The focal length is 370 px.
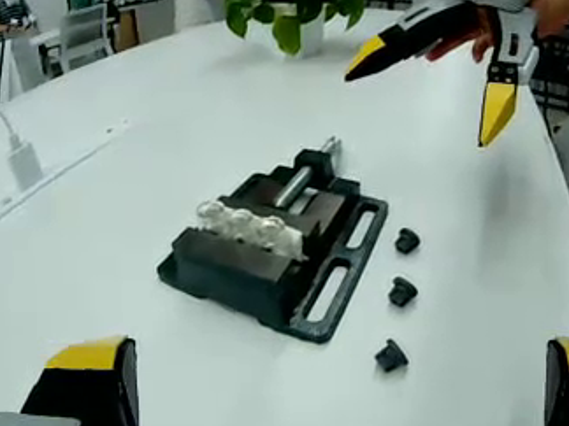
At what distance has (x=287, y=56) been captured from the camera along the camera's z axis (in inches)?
31.58

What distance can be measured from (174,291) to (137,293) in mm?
29

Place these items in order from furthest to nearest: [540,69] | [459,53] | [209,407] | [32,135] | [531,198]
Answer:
[540,69], [459,53], [32,135], [531,198], [209,407]

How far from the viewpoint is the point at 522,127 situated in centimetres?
45.1

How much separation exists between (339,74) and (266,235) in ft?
1.746

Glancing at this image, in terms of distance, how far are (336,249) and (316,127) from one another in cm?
23.9

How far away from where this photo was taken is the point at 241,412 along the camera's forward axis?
17.9cm

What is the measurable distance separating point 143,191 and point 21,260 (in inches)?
5.77

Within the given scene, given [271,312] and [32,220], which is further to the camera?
[32,220]

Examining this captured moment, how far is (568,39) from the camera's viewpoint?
198.6 cm

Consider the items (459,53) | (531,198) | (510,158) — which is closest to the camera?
(531,198)

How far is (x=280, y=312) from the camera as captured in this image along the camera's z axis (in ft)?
0.699

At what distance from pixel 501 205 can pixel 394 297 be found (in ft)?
0.540

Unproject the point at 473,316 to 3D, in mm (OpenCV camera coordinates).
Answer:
(120, 70, 213)

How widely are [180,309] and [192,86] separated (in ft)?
1.694

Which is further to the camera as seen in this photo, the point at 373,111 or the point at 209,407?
the point at 373,111

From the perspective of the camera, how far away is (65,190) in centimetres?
37.9

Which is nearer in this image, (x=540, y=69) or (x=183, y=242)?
(x=183, y=242)

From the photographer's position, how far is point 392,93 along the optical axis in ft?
1.860

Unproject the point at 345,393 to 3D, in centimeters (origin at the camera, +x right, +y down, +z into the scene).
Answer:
(3.0, 9.9, 18.4)

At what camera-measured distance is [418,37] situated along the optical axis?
11.39 inches

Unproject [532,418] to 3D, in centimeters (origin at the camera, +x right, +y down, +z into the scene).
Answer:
(13.0, 11.8, 14.8)

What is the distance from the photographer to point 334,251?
26.7 centimetres
